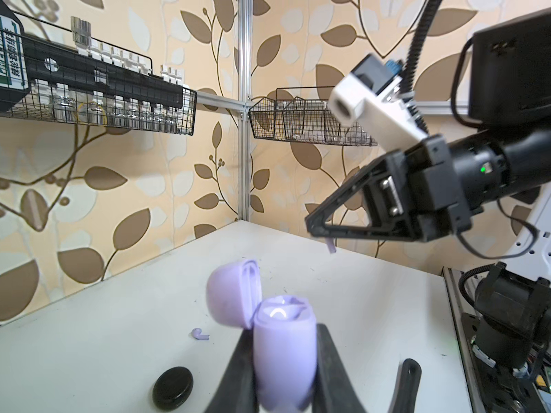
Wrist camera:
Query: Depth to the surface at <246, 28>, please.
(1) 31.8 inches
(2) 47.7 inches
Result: 1
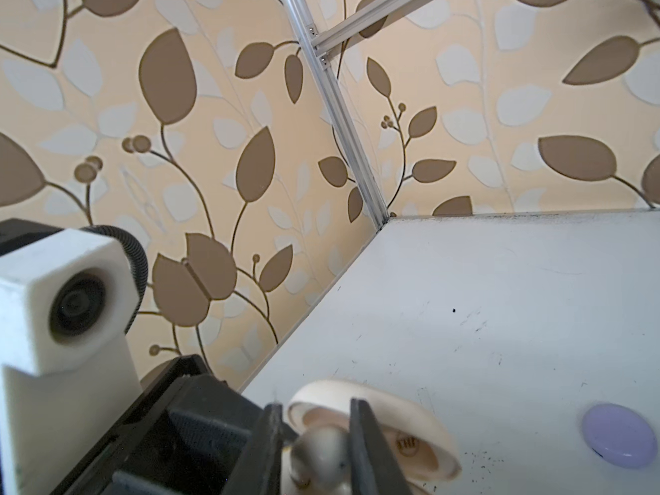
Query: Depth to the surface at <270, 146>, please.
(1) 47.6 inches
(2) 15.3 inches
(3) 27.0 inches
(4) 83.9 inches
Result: 3
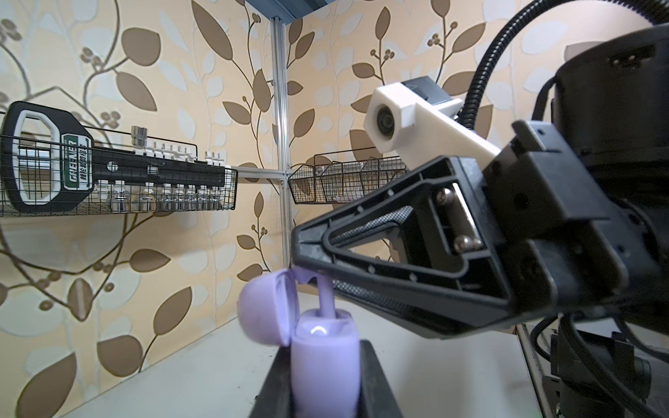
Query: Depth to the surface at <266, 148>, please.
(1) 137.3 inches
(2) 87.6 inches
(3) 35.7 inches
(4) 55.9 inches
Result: 3
